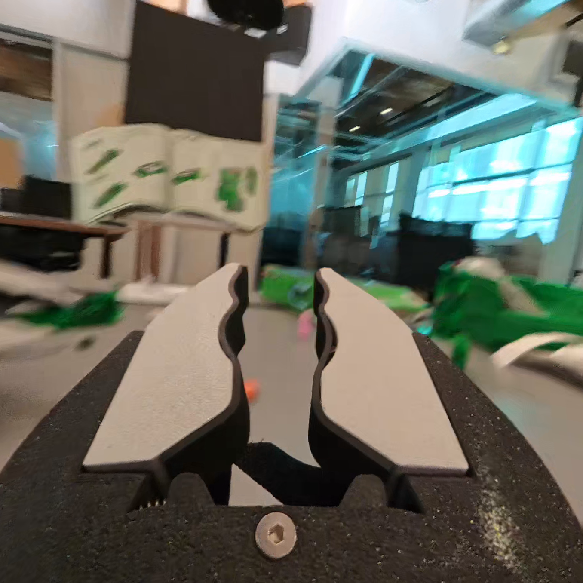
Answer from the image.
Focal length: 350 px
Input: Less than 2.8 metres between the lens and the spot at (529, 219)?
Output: no
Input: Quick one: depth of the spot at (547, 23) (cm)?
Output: 322.7 centimetres
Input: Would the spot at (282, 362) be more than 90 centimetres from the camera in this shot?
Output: no
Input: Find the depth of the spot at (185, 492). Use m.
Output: 0.056 metres
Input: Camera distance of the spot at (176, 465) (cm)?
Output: 6.2 centimetres
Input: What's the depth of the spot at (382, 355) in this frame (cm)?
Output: 8.7 centimetres
